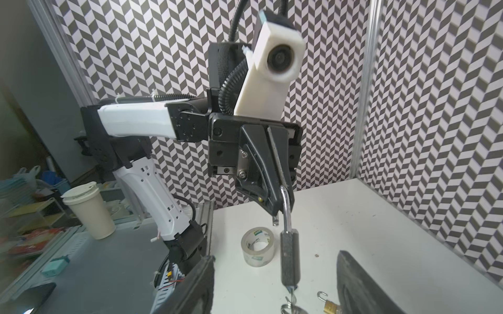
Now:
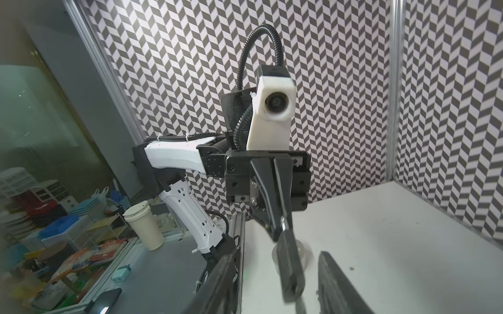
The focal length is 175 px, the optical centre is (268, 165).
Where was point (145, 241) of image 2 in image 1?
[91, 229]
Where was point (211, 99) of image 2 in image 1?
[184, 73]
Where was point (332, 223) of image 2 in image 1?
[300, 214]
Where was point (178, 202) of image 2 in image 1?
[140, 181]
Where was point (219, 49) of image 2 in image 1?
[197, 19]
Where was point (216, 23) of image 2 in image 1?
out of view
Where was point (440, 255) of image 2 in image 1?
[390, 244]
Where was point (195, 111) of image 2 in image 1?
[163, 84]
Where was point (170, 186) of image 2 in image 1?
[132, 162]
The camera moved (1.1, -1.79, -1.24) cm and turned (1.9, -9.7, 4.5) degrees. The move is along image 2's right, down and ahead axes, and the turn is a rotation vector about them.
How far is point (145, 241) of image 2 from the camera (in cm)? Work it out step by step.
Match in image 1: (91, 229)
Lens distortion: small
Corrected for the turn = (91, 229) rotated by (-1.9, 9.7, -4.5) degrees = (146, 238)
Disparity in y = 238 - 241 = -3 px, too small to triangulate
Estimated depth ~ 72.9 cm
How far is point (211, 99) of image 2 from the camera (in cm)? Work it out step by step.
Match in image 1: (184, 73)
Lens distortion: small
Corrected for the turn = (184, 73) rotated by (-1.9, 9.7, -4.5) degrees = (213, 91)
Disparity in y = 91 - 99 = -8 px, too small to triangulate
Estimated depth ~ 65.4 cm
